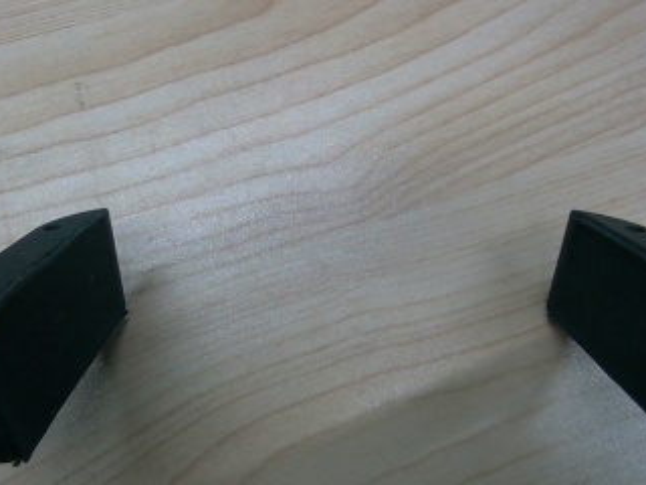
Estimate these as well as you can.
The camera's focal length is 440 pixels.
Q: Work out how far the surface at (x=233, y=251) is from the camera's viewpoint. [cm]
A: 9.6 cm.
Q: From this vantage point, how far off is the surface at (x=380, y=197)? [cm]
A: 10.3 cm.
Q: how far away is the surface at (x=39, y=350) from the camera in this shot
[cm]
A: 7.0 cm.
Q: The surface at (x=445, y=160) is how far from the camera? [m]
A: 0.107 m.
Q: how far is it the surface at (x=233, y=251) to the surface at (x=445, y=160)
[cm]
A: 5.5 cm.
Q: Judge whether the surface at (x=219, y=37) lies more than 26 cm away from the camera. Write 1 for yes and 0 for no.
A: 0
